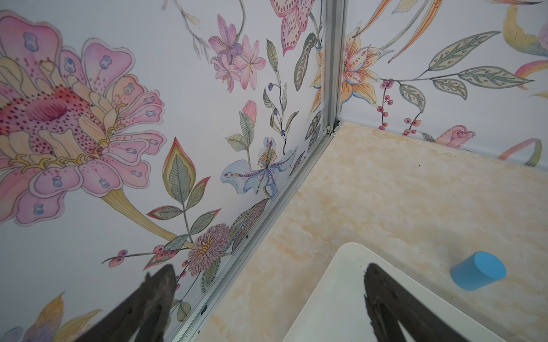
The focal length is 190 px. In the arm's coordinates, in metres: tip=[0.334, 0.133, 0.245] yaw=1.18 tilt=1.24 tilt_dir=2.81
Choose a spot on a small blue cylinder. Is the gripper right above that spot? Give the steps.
Small blue cylinder: at (482, 270)
Spot straight below the gripper: (299, 330)
Offset right in the picture ≈ 0.223 m
Offset up in the picture ≈ 0.046 m
Picture right, in the arm's axes = (cos(yaw), sin(yaw)) = (cos(1.18), sin(1.18)) = (0.381, 0.925)
Picture up, in the arm's axes = (-sin(yaw), cos(yaw)) = (-0.925, 0.381)
Move = offset right × picture right + offset up × picture up = 0.223 × (0.381, 0.925) + 0.046 × (-0.925, 0.381) = (0.042, 0.224) m
Target = tip + move = (0.334, 0.133) + (0.042, 0.224) = (0.376, 0.357) m
Length of the move = √(0.042² + 0.224²) = 0.228 m
Lined up (within 0.02 m)? 0.228 ≥ 0.02, so no
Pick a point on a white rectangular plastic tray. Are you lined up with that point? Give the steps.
White rectangular plastic tray: at (334, 318)
Spot straight below the gripper: (299, 330)
Offset right in the picture ≈ 0.048 m
Offset up in the picture ≈ 0.012 m
Picture right, in the arm's axes = (cos(yaw), sin(yaw)) = (cos(1.18), sin(1.18)) = (0.381, 0.925)
Picture up, in the arm's axes = (-sin(yaw), cos(yaw)) = (-0.925, 0.381)
Move = offset right × picture right + offset up × picture up = 0.048 × (0.381, 0.925) + 0.012 × (-0.925, 0.381) = (0.007, 0.049) m
Target = tip + move = (0.334, 0.133) + (0.007, 0.049) = (0.341, 0.182) m
Length of the move = √(0.007² + 0.049²) = 0.049 m
Lined up (within 0.02 m)? 0.049 ≥ 0.02, so no
